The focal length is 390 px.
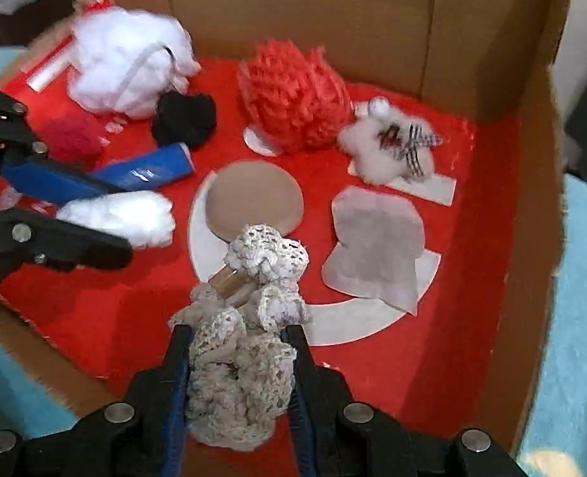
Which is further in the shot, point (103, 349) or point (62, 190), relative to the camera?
point (103, 349)

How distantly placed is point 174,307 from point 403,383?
114 mm

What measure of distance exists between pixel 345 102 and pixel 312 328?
0.121 metres

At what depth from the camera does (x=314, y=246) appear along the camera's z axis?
0.202 meters

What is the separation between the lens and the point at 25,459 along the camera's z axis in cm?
5.7

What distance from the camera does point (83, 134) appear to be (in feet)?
0.765

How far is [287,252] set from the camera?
0.131 meters

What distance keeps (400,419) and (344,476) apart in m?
0.096

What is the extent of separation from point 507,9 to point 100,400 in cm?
28.8

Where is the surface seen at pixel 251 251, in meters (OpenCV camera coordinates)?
(-0.014, 0.004, 0.130)

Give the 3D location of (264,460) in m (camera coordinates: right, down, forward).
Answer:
(-0.009, 0.090, 0.142)

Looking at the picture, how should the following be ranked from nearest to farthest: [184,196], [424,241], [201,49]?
[424,241] < [184,196] < [201,49]

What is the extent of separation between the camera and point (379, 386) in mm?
161

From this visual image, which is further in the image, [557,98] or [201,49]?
[201,49]

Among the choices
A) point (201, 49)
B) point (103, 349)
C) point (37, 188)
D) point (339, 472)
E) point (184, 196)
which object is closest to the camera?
point (339, 472)

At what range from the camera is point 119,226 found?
0.478ft

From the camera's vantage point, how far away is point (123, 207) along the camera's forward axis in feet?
0.482

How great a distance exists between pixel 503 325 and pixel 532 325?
0.031m

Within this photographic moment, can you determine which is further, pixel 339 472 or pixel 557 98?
pixel 557 98

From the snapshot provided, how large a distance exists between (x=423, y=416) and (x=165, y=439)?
117 millimetres

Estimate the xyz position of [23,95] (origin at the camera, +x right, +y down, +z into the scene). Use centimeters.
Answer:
(-21.4, -11.9, 24.8)

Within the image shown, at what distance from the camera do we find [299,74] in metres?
0.200

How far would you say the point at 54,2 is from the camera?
43.77 inches
